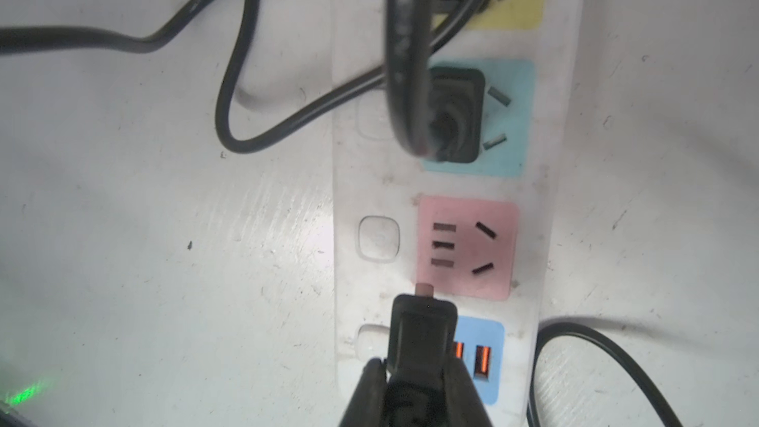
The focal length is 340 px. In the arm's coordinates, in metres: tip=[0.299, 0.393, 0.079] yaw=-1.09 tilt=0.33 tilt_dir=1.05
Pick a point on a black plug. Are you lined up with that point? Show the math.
Black plug: at (421, 329)
Going straight down, the gripper lands at: (405, 372)
Error right in the image ≈ 0.004 m
Error up in the image ≈ 0.012 m
Image right, in the arm's axes = (cos(yaw), sin(yaw)) = (cos(-1.09), sin(-1.09)) = (0.462, -0.887)
Image up, in the arm's axes = (-sin(yaw), cos(yaw)) = (0.887, 0.462)
Move = error right × image right + error up × image up = 0.004 × (0.462, -0.887) + 0.012 × (0.887, 0.462) = (0.012, 0.002) m
New position = tip + move = (0.299, 0.393) + (0.012, 0.002) = (0.311, 0.395) m
Length of the move = √(0.012² + 0.002²) = 0.012 m
Lined up (within 0.02 m)? 0.012 < 0.02, so yes
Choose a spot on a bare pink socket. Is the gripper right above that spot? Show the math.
Bare pink socket: at (466, 247)
Going straight down, the gripper lands at: (405, 372)
Error right in the image ≈ 0.018 m
Error up in the image ≈ 0.021 m
Image right, in the arm's axes = (cos(yaw), sin(yaw)) = (cos(-1.09), sin(-1.09)) = (0.462, -0.887)
Image up, in the arm's axes = (-sin(yaw), cos(yaw)) = (0.887, 0.462)
Move = error right × image right + error up × image up = 0.018 × (0.462, -0.887) + 0.021 × (0.887, 0.462) = (0.027, -0.006) m
New position = tip + move = (0.299, 0.393) + (0.027, -0.006) = (0.326, 0.387) m
Length of the move = √(0.027² + (-0.006)²) = 0.028 m
Lined up (within 0.02 m)? 0.028 ≥ 0.02, so no
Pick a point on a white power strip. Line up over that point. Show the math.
White power strip: at (565, 81)
Going straight down, the gripper lands at: (405, 372)
Error right in the image ≈ 0.044 m
Error up in the image ≈ 0.075 m
Image right, in the arm's axes = (cos(yaw), sin(yaw)) = (cos(-1.09), sin(-1.09)) = (0.462, -0.887)
Image up, in the arm's axes = (-sin(yaw), cos(yaw)) = (0.887, 0.462)
Move = error right × image right + error up × image up = 0.044 × (0.462, -0.887) + 0.075 × (0.887, 0.462) = (0.087, -0.004) m
New position = tip + move = (0.299, 0.393) + (0.087, -0.004) = (0.386, 0.389) m
Length of the move = √(0.087² + (-0.004)²) = 0.087 m
Lined up to begin with (within 0.02 m)? 0.087 ≥ 0.02, so no
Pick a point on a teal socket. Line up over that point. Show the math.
Teal socket: at (514, 120)
Going straight down, the gripper lands at: (405, 372)
Error right in the image ≈ 0.030 m
Error up in the image ≈ 0.063 m
Image right, in the arm's axes = (cos(yaw), sin(yaw)) = (cos(-1.09), sin(-1.09)) = (0.462, -0.887)
Image up, in the arm's axes = (-sin(yaw), cos(yaw)) = (0.887, 0.462)
Move = error right × image right + error up × image up = 0.030 × (0.462, -0.887) + 0.063 × (0.887, 0.462) = (0.070, 0.002) m
New position = tip + move = (0.299, 0.393) + (0.070, 0.002) = (0.369, 0.395) m
Length of the move = √(0.070² + 0.002²) = 0.070 m
Lined up to begin with (within 0.02 m)? 0.070 ≥ 0.02, so no
